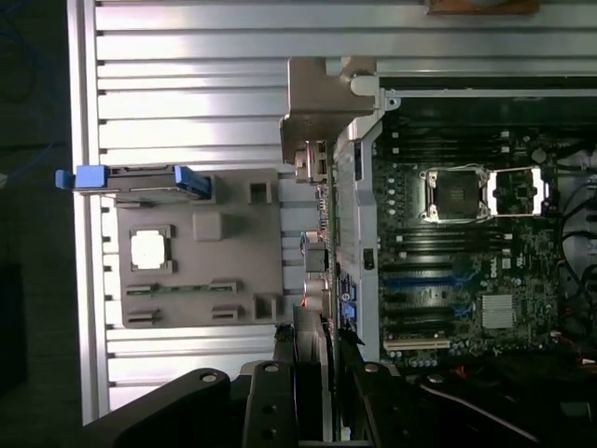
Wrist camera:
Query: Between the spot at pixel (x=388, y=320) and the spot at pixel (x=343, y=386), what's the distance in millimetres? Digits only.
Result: 396
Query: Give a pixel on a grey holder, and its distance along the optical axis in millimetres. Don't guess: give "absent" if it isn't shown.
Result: (x=242, y=253), 499 millimetres
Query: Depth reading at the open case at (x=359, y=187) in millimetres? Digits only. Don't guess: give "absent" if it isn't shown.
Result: 353
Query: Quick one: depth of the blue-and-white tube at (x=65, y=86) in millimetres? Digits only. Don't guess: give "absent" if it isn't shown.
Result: absent
